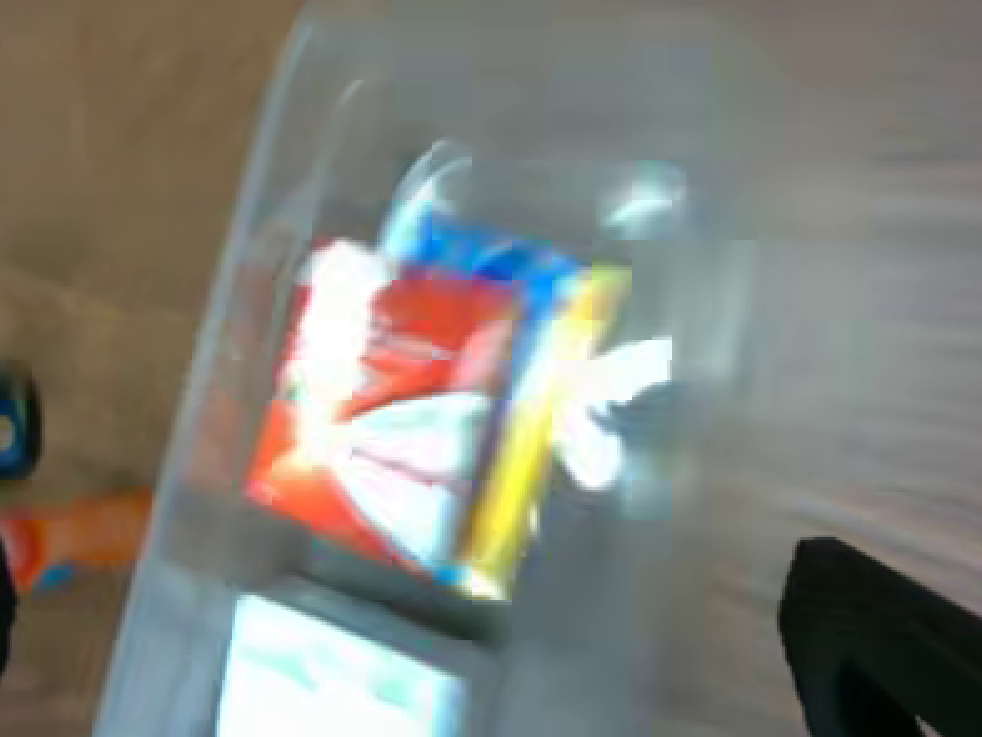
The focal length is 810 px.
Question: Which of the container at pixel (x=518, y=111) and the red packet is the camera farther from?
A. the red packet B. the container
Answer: B

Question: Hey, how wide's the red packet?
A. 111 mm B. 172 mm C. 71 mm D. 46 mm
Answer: C

